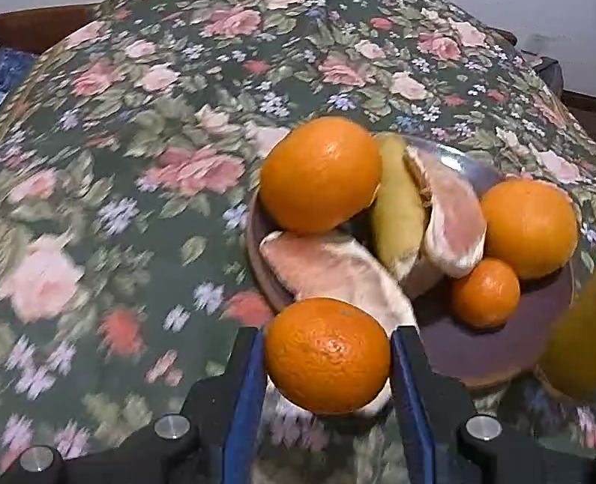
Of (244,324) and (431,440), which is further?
(244,324)

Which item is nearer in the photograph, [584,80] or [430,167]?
[430,167]

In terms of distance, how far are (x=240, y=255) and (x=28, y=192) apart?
0.128 metres

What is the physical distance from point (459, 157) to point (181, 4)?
1.301 ft

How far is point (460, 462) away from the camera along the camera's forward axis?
0.233 feet

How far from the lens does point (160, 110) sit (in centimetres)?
31.3

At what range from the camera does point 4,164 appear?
0.883ft

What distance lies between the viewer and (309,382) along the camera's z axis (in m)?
0.106

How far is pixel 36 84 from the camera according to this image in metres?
0.435

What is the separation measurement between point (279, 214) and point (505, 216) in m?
0.123

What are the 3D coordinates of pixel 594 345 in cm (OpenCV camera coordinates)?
(10.5, 3.8, 13.8)

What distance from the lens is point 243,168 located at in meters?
0.300

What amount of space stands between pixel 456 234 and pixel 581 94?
2.102 m

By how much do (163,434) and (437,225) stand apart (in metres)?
0.156

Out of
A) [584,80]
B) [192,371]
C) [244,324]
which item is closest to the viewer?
[192,371]

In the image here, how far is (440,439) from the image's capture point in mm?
75

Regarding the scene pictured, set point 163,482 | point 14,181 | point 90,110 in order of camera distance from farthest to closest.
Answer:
1. point 90,110
2. point 14,181
3. point 163,482

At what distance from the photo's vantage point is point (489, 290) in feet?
0.706

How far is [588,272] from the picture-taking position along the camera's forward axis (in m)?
0.271

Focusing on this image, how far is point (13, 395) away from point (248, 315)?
0.115 metres

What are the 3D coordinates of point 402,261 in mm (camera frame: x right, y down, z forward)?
(52, 10, 225)

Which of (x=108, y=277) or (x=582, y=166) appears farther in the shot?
(x=582, y=166)

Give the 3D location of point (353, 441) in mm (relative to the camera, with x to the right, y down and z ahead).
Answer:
(23, 86, 185)
